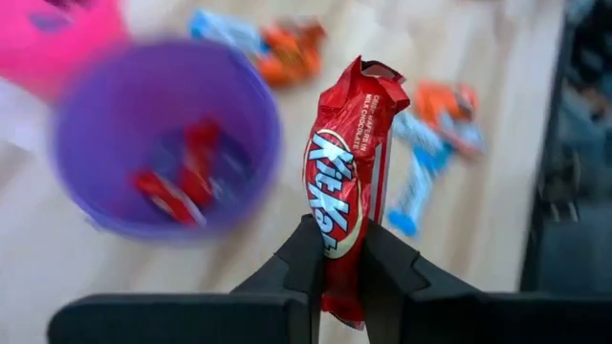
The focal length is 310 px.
Input: Pulling the purple cup toward the side edge of the photo it's closest to: left or right?
A: left
B: right
Output: A: left
Input: If this shot were printed on clear film and looked at from the front, would the red candy located at (361, 101) appear on the right or left of the purple cup?
A: left
B: right
Output: B: right
Input: Which would a tape measure from the camera show a smaller reading for, the red candy located at (361, 101) or the purple cup?
A: the purple cup
B: the red candy
Output: B: the red candy
Input: If a function returns true when its first argument is farther from the camera, does `check(the purple cup, the red candy located at (361, 101))` return true?
A: yes
B: no
Output: A: yes
